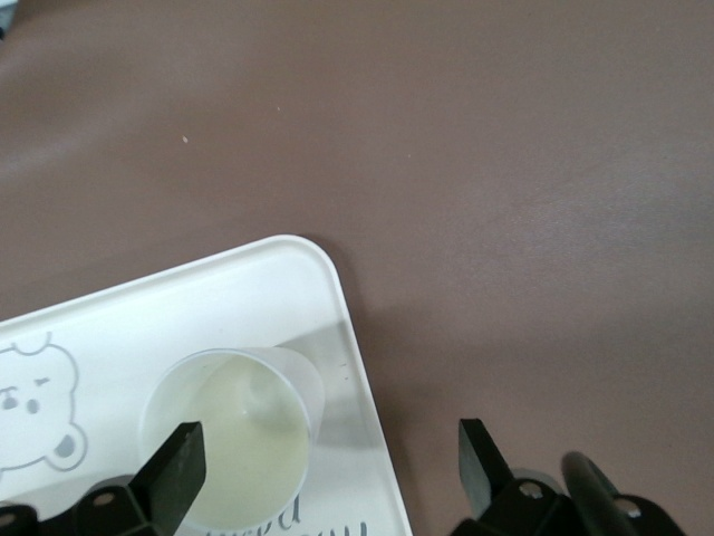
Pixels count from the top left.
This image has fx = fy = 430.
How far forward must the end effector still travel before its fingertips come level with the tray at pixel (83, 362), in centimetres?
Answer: ~11.5 cm.
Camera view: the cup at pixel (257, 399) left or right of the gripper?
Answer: Left.
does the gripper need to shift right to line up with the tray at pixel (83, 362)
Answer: No.
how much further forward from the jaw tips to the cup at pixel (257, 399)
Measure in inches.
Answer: ~3.8 in.
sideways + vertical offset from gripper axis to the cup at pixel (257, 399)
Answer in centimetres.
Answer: 5.1 cm to the left; 3.1 cm down.
